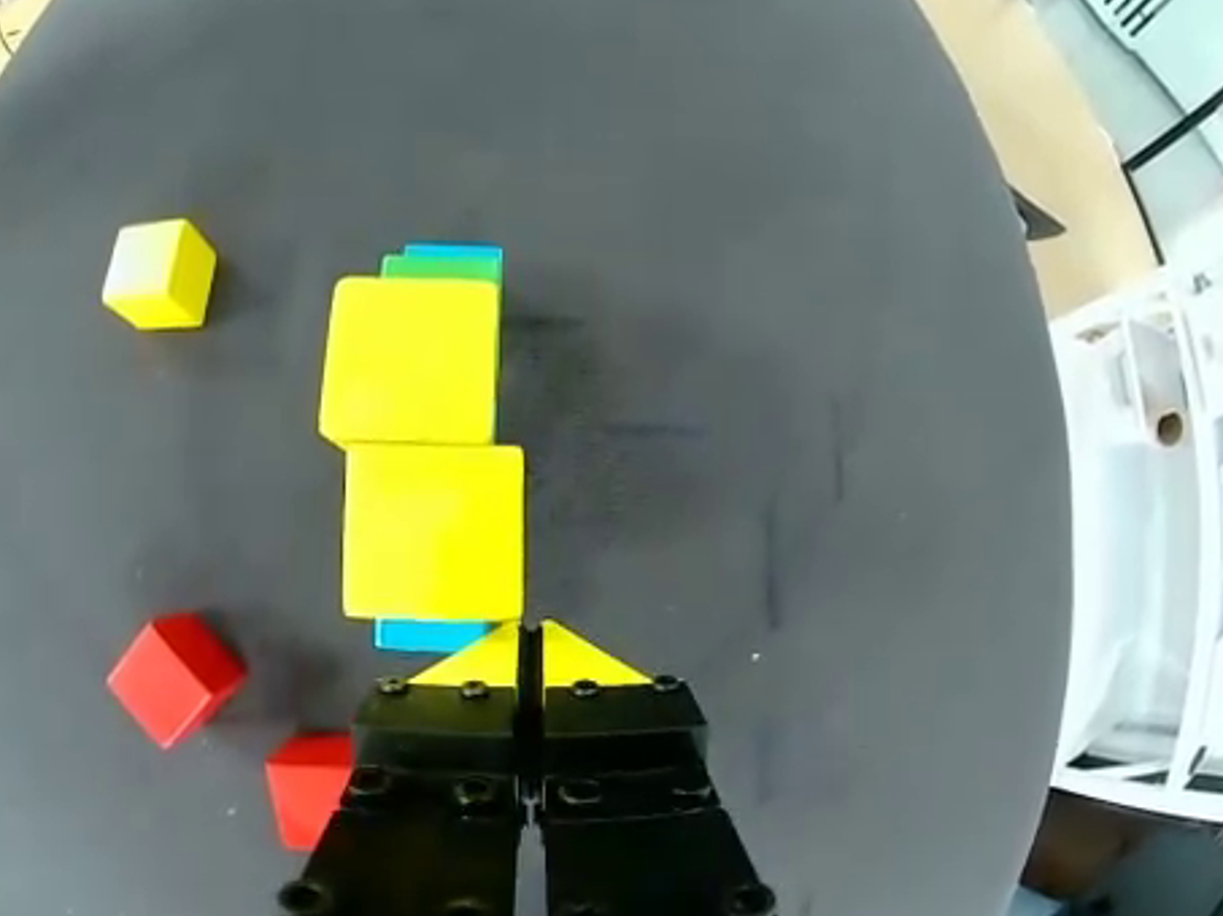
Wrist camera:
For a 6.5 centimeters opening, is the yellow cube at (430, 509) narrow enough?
yes
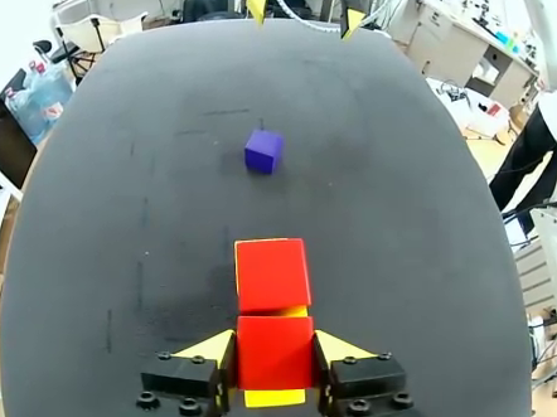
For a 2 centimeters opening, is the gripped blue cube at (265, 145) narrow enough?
no
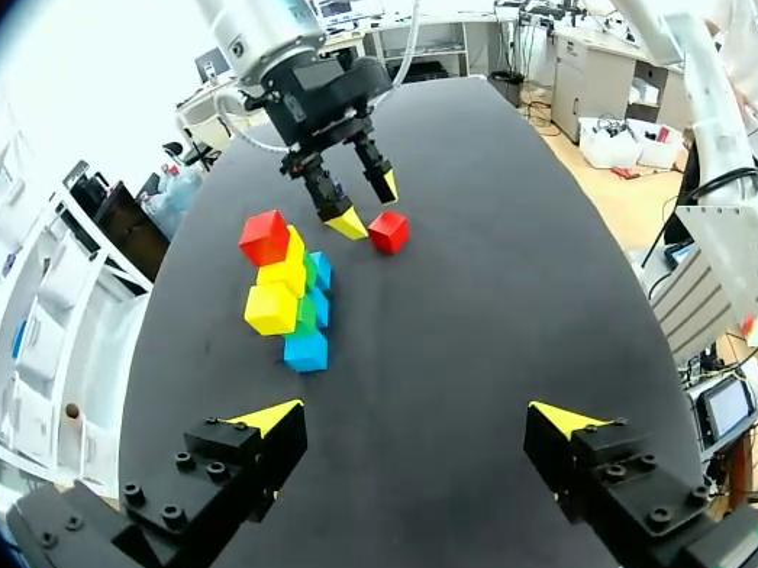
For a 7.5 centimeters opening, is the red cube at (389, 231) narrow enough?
yes
